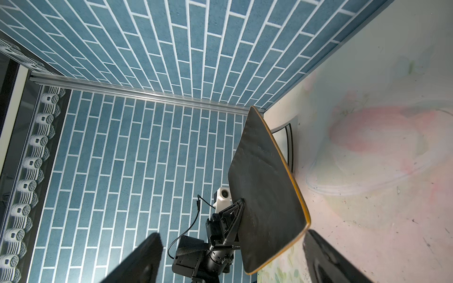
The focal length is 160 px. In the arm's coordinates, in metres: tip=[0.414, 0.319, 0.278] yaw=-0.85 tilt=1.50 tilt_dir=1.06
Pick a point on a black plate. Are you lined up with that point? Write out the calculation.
Black plate: at (265, 183)
Spot straight below the gripper: right of the picture
Offset right in the picture ≈ -0.087 m
Offset up in the picture ≈ 0.099 m
Picture right, in the arm's axes = (cos(yaw), sin(yaw)) = (cos(-0.85), sin(-0.85)) = (0.660, -0.751)
Picture up, in the arm's axes = (-sin(yaw), cos(yaw)) = (0.751, 0.660)
Move = offset right × picture right + offset up × picture up = -0.087 × (0.660, -0.751) + 0.099 × (0.751, 0.660) = (0.017, 0.131) m
New position = tip + move = (0.414, 0.319) + (0.017, 0.131) = (0.431, 0.450) m
Distance to move = √(0.017² + 0.131²) = 0.132 m
Lined up (within 0.02 m)? 0.132 ≥ 0.02, so no
